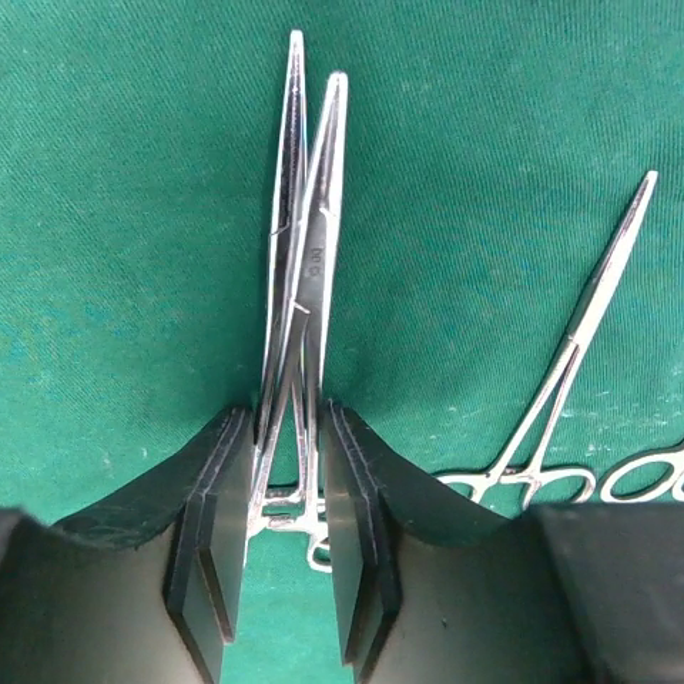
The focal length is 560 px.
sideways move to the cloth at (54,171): Left 1.5 in
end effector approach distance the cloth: 0.2 in
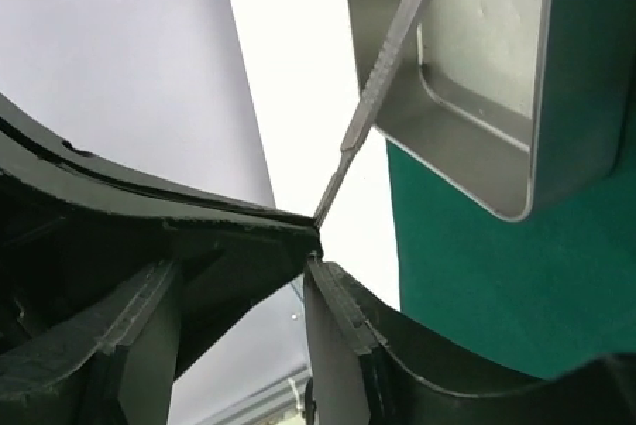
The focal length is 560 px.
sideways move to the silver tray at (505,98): Right 3.5 in
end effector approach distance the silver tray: 2.3 in
